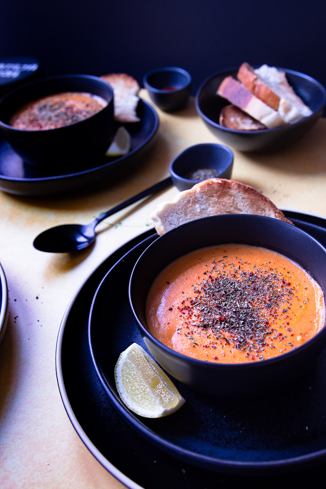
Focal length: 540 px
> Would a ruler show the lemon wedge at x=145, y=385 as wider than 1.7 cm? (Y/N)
Y
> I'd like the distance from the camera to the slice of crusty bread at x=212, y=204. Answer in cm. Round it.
roughly 45 cm
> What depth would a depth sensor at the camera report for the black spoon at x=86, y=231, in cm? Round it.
roughly 52 cm
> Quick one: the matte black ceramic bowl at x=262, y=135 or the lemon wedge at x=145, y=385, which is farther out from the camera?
the matte black ceramic bowl
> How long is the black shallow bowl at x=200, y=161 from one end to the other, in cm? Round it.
roughly 7 cm
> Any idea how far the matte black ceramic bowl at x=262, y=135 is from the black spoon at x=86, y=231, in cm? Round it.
roughly 20 cm
